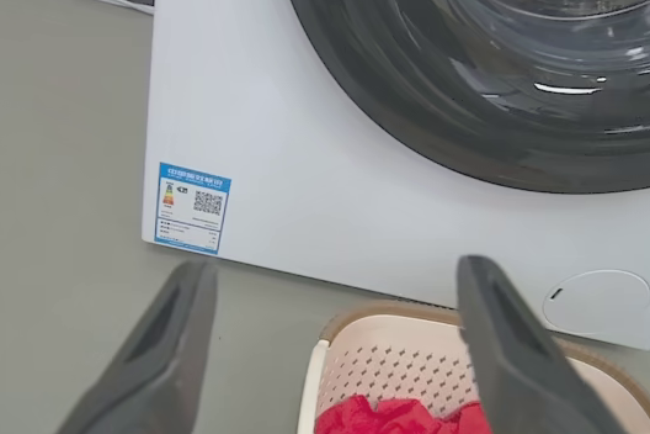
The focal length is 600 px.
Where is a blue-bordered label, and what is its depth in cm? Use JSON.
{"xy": [192, 190], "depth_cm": 64.7}
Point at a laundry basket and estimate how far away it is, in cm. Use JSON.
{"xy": [389, 354], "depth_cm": 57.0}
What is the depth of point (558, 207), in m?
0.60
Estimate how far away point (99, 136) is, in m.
0.80
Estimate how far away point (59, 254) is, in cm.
65.1
